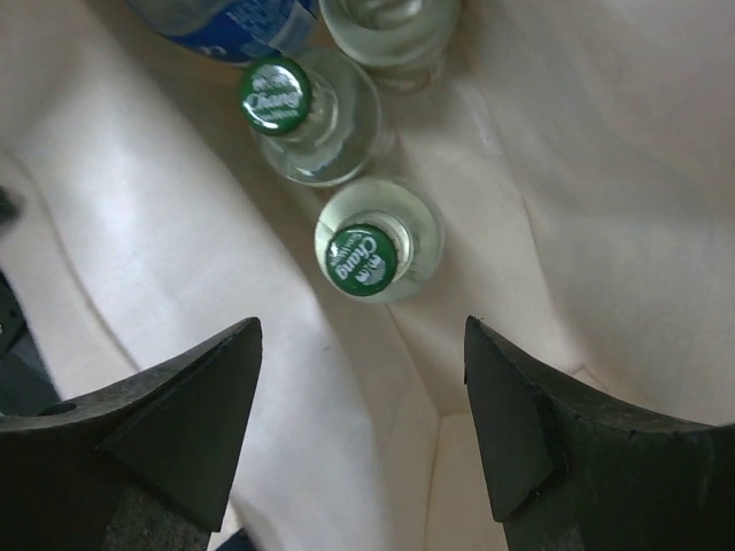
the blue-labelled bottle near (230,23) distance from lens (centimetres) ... 16.6
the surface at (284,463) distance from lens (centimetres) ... 16.9
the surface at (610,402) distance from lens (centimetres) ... 8.1
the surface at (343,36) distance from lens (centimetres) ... 19.9
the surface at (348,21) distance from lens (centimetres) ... 19.2
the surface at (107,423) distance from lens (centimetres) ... 6.7
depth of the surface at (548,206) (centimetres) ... 28.4
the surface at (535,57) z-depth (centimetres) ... 18.5
